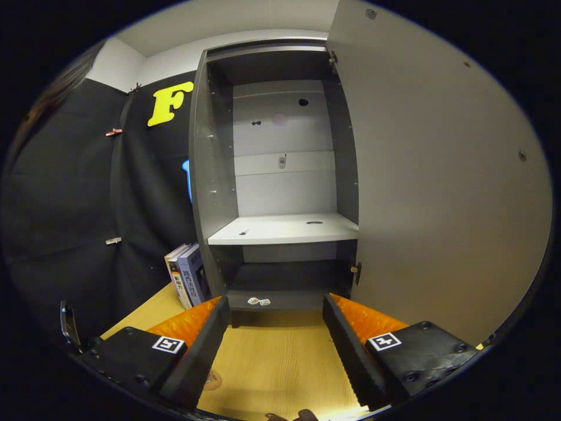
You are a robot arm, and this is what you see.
**Is the cabinet at (279, 175) further back in the scene than the white shelf at (285, 228)?**
yes

**By how much does the camera's distance to pixel (276, 137) exceed its distance to pixel (347, 219)? Reply in plain English.**
Subtracting the depth of pixel (347, 219) from that of pixel (276, 137) gives 4.2 in.

**Does pixel (249, 167) lie beyond 60 in of the camera?**
no

**How far would I have to move to get from pixel (249, 167) to the white shelf at (285, 228) in a straight line? Reply in plain English.**
The distance from pixel (249, 167) to the white shelf at (285, 228) is 11.6 in.

